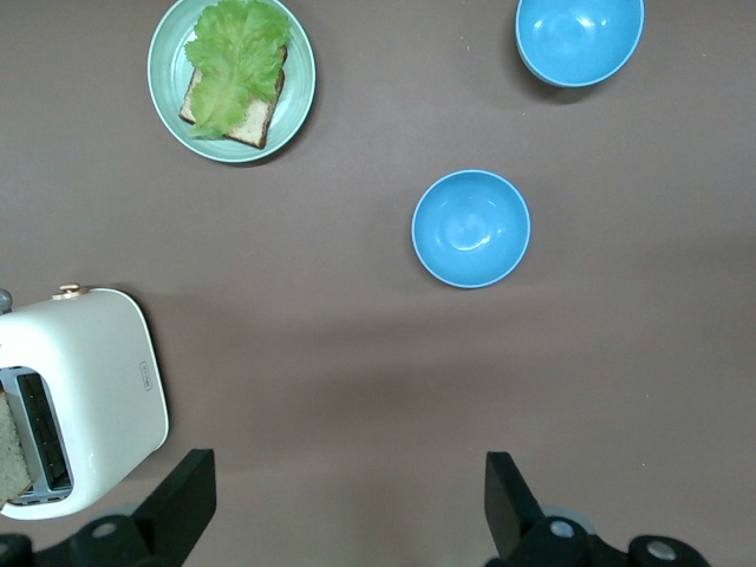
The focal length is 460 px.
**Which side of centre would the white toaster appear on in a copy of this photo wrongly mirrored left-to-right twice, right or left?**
left

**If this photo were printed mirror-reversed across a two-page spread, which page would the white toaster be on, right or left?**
right

